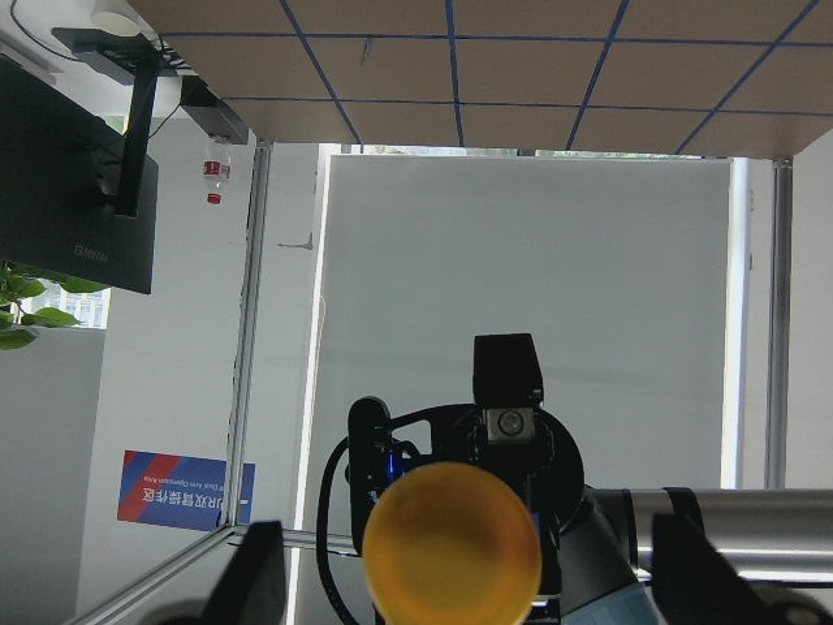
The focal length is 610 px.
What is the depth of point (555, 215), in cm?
249.7
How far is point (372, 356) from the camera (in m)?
2.558
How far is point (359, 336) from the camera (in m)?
2.571
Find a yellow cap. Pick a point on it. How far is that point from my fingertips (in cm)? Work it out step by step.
Where the fingertips would meet: pixel (463, 530), depth ≈ 16.0 cm
Yellow cap: pixel (452, 550), depth ≈ 14.3 cm
Ahead = object depth − fingertip depth = 14.3 − 16.0 = -1.7 cm
Right of the fingertips ≈ -0.4 cm
Down from the fingertips ≈ -0.1 cm
Total distance = √(ahead² + right² + down²) = √((-1.7)² + (-0.4)² + (-0.1)²) = 1.7 cm
